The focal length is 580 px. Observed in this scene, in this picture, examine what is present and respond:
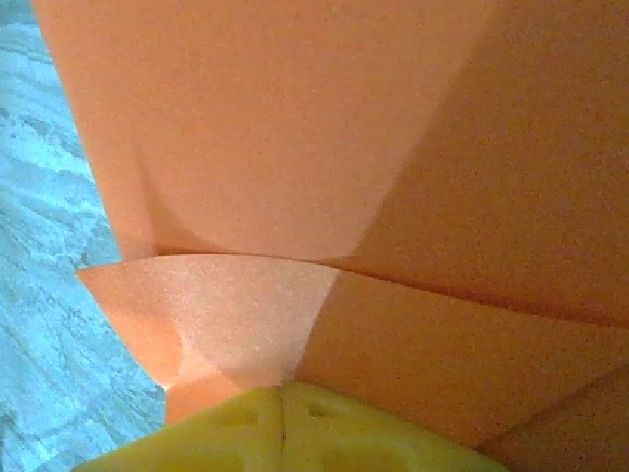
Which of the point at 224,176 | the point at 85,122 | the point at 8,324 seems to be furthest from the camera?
the point at 8,324

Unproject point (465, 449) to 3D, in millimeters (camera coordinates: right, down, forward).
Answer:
(18, 25, 72)

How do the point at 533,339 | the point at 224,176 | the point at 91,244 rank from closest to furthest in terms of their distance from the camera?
the point at 533,339 < the point at 224,176 < the point at 91,244

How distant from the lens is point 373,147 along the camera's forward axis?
2.51 inches

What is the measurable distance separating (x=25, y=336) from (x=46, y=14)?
131 millimetres

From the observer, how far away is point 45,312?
0.552 ft

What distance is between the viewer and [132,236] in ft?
0.359

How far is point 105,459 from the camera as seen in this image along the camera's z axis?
0.227ft

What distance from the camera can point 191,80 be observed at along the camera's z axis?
0.258 ft

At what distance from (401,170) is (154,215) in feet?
0.176

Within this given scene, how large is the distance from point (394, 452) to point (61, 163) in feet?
0.296

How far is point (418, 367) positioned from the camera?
7.3cm

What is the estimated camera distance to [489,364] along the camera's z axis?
0.066 meters

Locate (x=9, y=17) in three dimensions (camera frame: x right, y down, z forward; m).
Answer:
(-0.062, -0.045, 0.111)

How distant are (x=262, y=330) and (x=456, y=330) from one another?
1.38 inches

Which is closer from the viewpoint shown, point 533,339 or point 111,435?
point 533,339

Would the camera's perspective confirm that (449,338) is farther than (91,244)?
No

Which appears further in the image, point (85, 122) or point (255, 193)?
point (85, 122)

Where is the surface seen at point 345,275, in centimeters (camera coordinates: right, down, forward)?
(0.4, 0.5, 7.5)

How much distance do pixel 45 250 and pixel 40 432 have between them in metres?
0.121

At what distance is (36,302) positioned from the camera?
17.1 centimetres

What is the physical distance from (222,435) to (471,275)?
0.037 m

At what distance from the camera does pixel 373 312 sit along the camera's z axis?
0.075 meters
